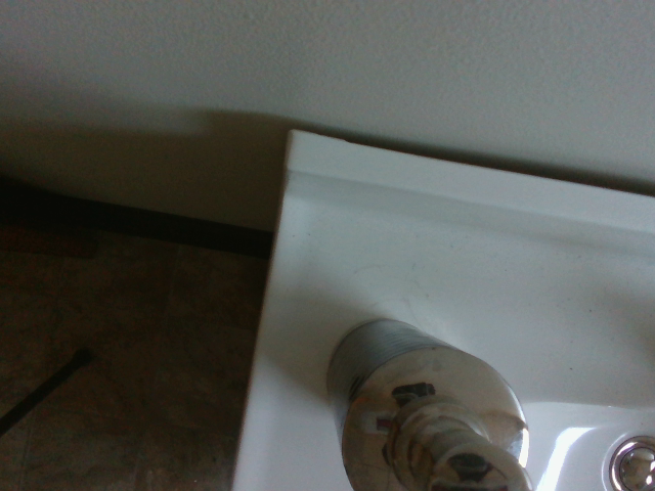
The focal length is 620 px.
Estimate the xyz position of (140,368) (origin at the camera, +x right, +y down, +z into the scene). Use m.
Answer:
(-0.349, 0.240, 1.158)

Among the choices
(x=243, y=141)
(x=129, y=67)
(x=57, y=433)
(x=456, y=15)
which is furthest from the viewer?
(x=57, y=433)

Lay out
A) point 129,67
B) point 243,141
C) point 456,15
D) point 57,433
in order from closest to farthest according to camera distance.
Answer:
point 456,15
point 129,67
point 243,141
point 57,433

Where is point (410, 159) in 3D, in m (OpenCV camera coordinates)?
(0.039, -0.038, 0.294)

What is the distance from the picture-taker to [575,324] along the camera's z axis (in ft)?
1.206

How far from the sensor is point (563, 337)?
14.46 inches

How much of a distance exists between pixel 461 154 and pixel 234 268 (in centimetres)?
89.4

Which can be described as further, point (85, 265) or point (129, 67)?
point (85, 265)

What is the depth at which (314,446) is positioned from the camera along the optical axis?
36.1cm

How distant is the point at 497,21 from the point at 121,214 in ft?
3.393

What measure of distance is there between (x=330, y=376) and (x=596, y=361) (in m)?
0.159

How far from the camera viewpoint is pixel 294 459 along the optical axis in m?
0.360

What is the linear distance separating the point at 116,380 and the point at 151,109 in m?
0.931

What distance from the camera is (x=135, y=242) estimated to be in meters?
1.163

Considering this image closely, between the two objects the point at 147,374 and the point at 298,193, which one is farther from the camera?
the point at 147,374

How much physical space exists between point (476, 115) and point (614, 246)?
0.484ft

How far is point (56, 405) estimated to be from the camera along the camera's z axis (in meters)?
1.150

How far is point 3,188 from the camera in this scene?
3.365ft

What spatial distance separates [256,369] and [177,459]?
896mm

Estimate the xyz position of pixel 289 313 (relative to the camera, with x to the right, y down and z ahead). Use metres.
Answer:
(-0.023, 0.043, 0.362)

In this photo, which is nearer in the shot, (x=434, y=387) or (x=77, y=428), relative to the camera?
(x=434, y=387)

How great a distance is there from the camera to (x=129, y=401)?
1156mm

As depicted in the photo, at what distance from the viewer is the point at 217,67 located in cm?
25.2
